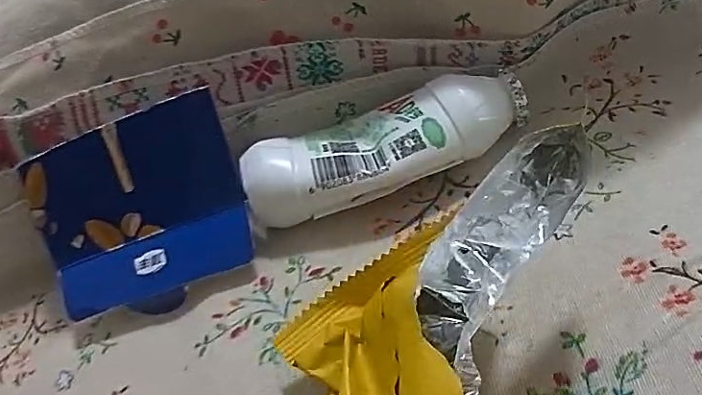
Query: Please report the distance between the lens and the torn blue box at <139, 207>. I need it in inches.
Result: 8.2 inches
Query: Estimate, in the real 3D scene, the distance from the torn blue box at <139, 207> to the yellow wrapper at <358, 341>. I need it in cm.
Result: 11.4 centimeters
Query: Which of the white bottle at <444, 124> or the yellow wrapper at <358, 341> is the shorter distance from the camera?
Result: the yellow wrapper
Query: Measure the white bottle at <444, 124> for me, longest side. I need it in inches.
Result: 4.4 inches
